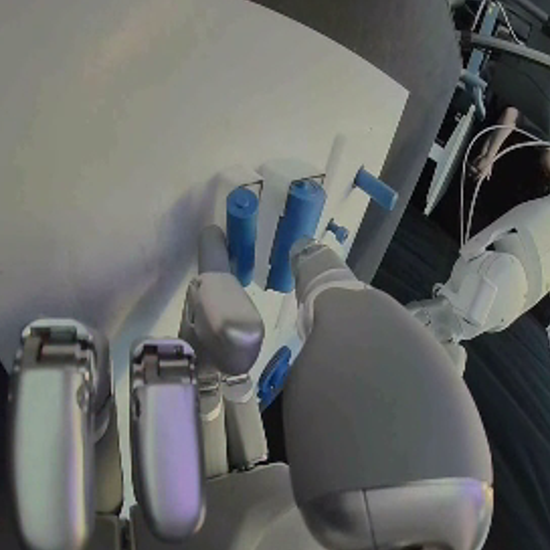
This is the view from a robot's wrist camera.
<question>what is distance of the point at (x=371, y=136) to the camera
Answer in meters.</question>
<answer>0.253 meters</answer>
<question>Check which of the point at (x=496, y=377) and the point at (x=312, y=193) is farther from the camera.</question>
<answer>the point at (x=496, y=377)</answer>
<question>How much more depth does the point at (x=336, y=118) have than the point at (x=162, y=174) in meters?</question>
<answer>0.085 meters</answer>
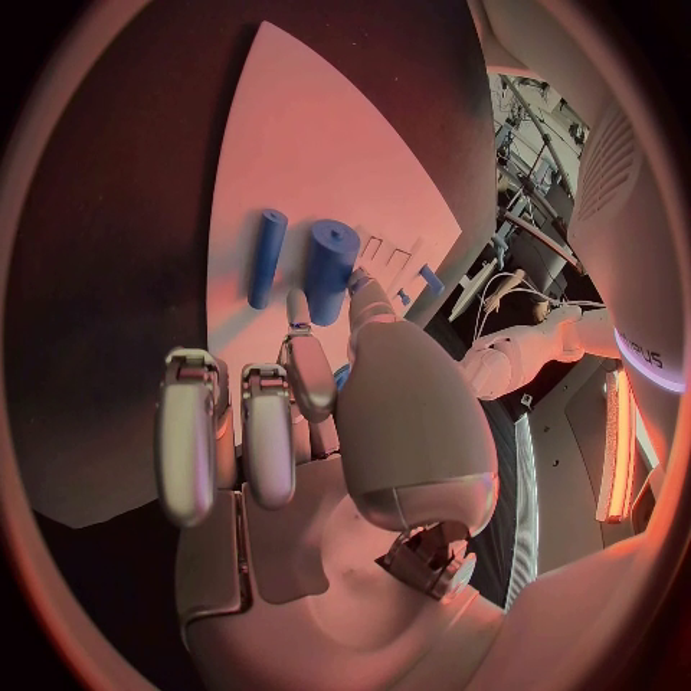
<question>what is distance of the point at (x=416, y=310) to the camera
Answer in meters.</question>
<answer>0.485 meters</answer>
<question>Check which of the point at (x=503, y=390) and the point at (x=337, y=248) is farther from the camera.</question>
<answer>the point at (x=503, y=390)</answer>
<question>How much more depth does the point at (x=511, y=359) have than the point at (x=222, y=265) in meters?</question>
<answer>0.224 meters</answer>
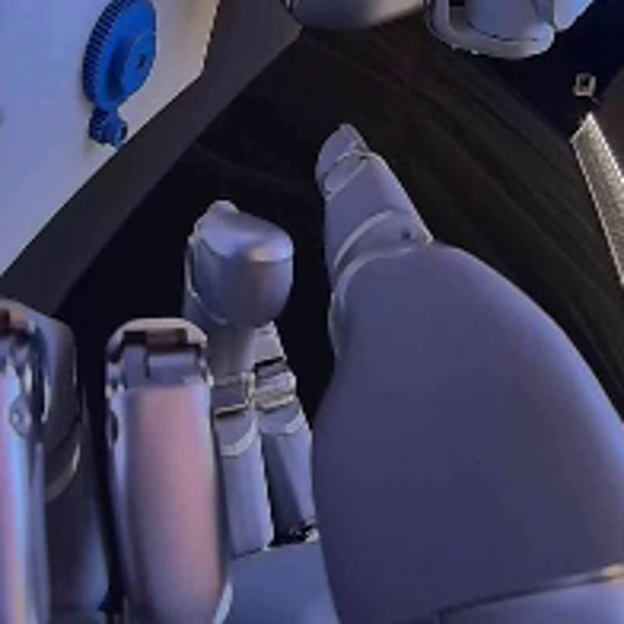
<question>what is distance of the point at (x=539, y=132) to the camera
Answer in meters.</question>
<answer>2.483 meters</answer>
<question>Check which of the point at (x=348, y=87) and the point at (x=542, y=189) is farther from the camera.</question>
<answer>the point at (x=542, y=189)</answer>
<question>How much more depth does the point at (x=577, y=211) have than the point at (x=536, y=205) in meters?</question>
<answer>0.342 meters</answer>
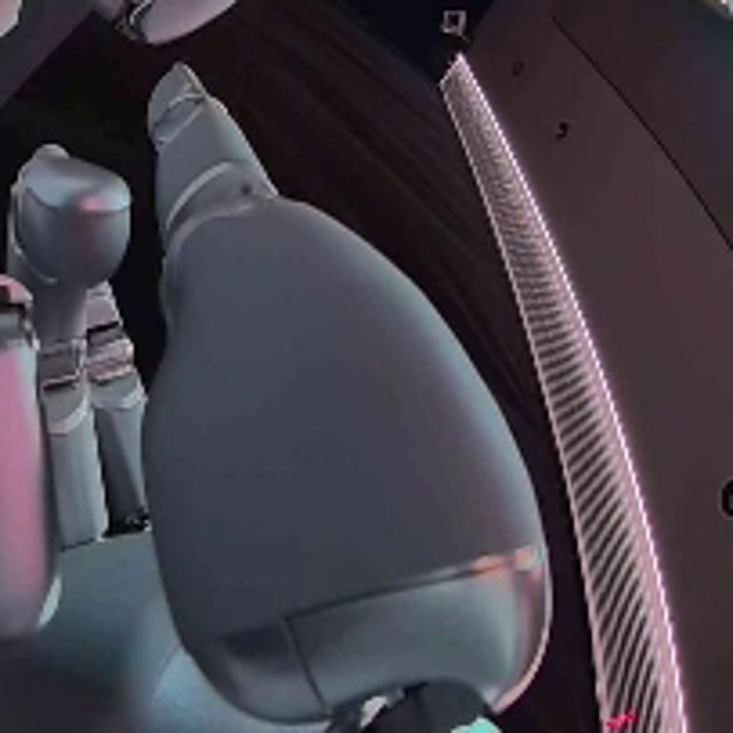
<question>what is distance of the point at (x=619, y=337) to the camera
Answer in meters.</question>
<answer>1.947 meters</answer>
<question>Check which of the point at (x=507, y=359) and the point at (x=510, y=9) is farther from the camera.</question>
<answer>the point at (x=510, y=9)</answer>
